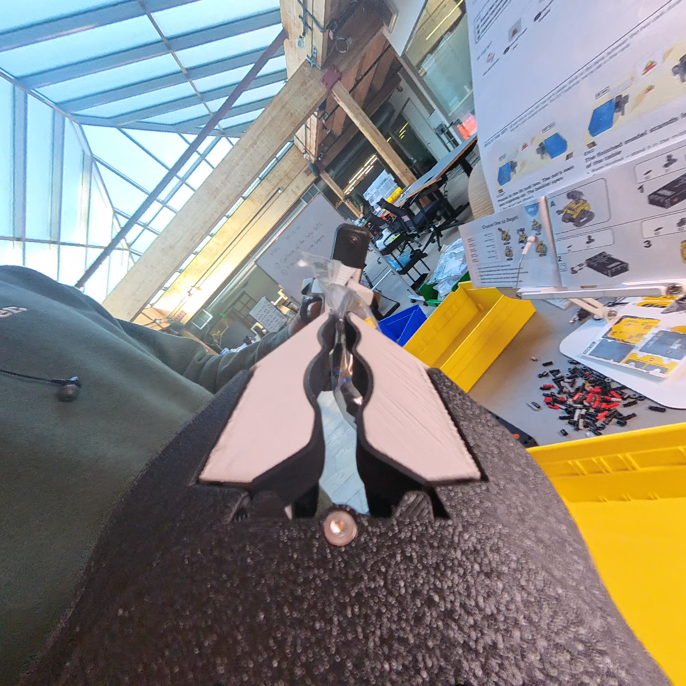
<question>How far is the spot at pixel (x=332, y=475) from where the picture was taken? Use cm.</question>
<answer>208.0</answer>
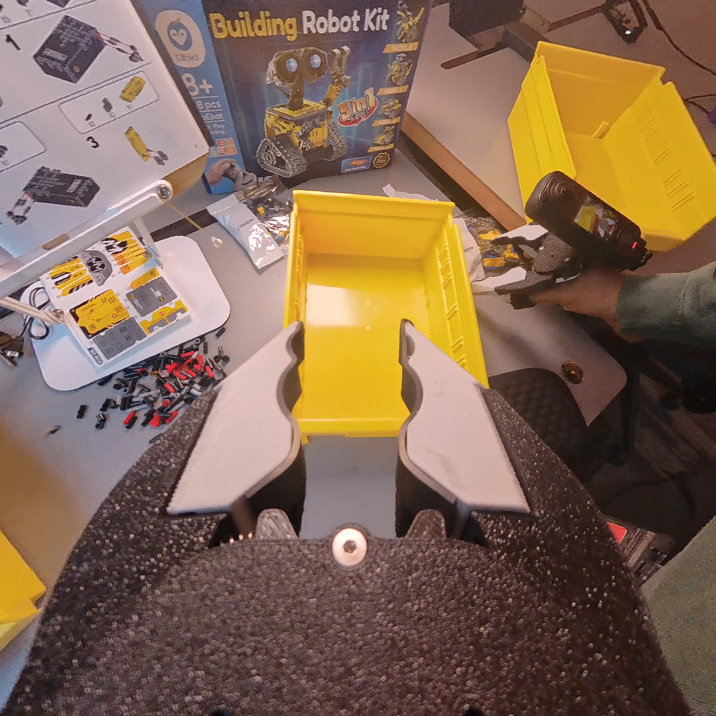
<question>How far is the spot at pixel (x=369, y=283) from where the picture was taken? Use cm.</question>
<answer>46.1</answer>
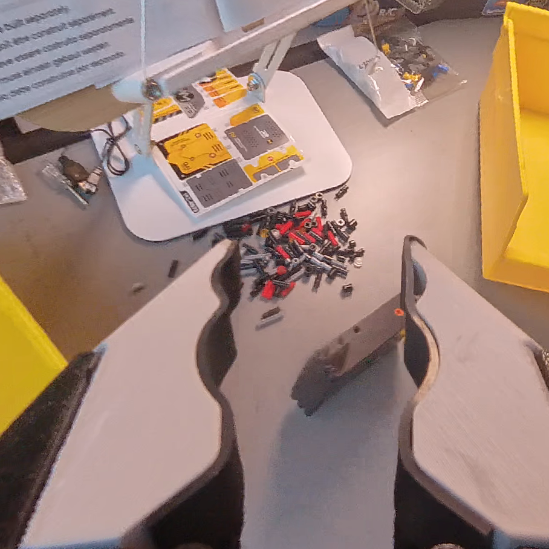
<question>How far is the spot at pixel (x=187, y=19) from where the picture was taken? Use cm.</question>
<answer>31.8</answer>
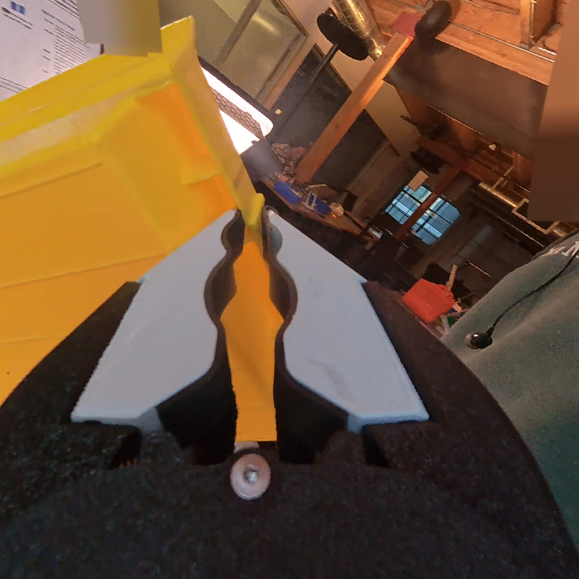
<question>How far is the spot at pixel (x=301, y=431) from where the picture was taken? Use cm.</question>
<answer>8.0</answer>
